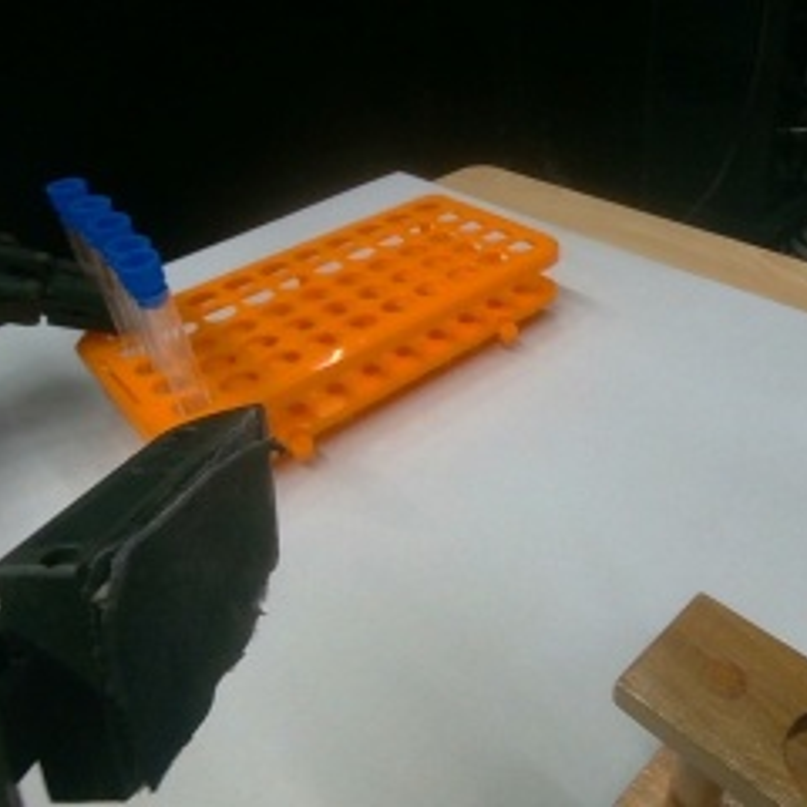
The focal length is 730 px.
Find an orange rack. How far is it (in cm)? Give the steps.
Position in the image: (321, 327)
Edges: (133, 421), (556, 247)
Span in pixels = √((556 − 133)² + (421 − 247)²) = 457 px
Physical span ≈ 23.8 cm
Depth = focal length × physical span / span in pixels = 730 × 23.8 / 457 = 38.0 cm
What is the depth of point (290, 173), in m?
1.32
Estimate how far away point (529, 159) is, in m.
1.69
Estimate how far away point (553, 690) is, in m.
0.26
